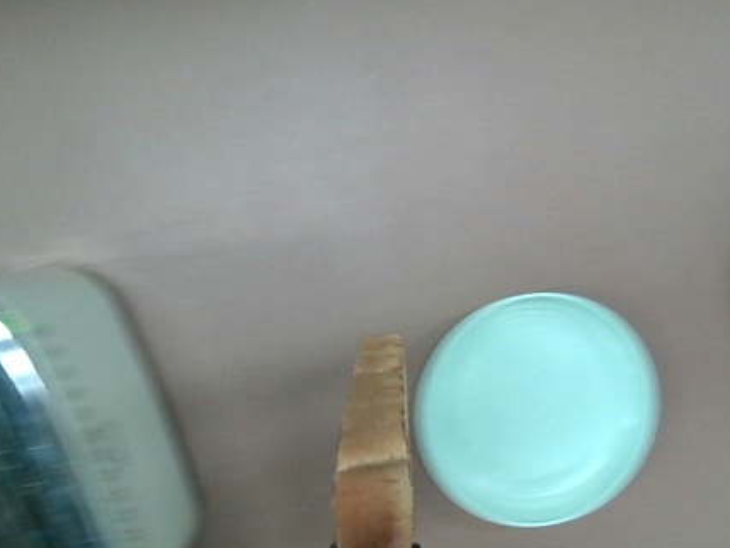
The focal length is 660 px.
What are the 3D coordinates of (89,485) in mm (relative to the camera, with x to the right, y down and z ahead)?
(-154, 119, 370)

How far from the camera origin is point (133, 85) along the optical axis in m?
0.529

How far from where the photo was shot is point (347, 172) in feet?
1.762

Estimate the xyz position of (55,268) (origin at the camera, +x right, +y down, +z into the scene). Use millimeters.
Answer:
(-240, -4, 533)

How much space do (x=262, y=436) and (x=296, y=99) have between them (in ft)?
0.896

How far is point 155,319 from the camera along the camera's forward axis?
53.9cm

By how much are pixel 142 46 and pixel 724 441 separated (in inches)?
23.17

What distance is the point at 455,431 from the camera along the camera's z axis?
0.542 meters

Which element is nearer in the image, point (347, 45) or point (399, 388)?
point (399, 388)

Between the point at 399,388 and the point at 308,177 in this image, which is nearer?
the point at 399,388

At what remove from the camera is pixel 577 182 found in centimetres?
54.3

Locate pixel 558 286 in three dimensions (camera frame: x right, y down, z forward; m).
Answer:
(0.164, 0.011, 0.548)

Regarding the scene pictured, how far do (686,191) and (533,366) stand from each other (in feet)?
0.649

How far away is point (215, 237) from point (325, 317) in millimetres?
108

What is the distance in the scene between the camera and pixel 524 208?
21.39 inches

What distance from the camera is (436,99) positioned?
53.6 centimetres

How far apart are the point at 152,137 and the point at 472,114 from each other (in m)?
0.251

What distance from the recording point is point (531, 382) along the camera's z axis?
0.545 metres

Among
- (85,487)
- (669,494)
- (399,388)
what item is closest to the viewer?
(399,388)

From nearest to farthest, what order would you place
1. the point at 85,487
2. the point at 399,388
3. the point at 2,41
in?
the point at 399,388
the point at 85,487
the point at 2,41

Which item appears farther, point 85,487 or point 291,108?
point 291,108

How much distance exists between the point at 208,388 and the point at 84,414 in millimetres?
153

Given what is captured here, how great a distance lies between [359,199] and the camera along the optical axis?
539 millimetres
